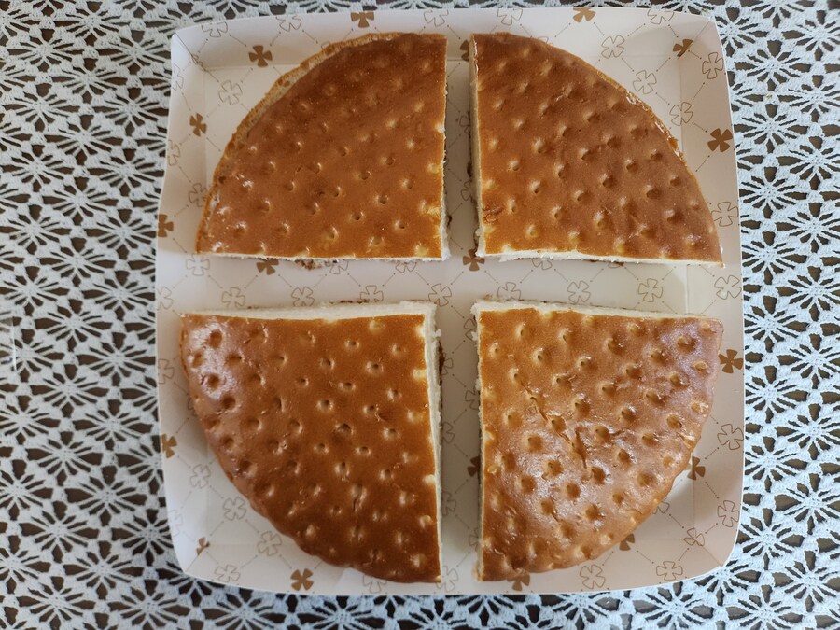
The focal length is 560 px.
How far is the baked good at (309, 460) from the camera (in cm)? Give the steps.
Opposite edges: (388, 304), (388, 582)
True span: about 15.2 cm
Apparent span = 582 - 304 = 278 px
Distance from the camera = focal length * true span / apparent span = 560 * 15.2 / 278 = 30.6 cm
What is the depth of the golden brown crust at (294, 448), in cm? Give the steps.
Opposite edges: (379, 313), (380, 579)
True span: about 14.6 cm
Apparent span = sqrt((380 - 379)^2 + (579 - 313)^2) = 266 px
Distance from the camera = focal length * true span / apparent span = 560 * 14.6 / 266 = 30.7 cm
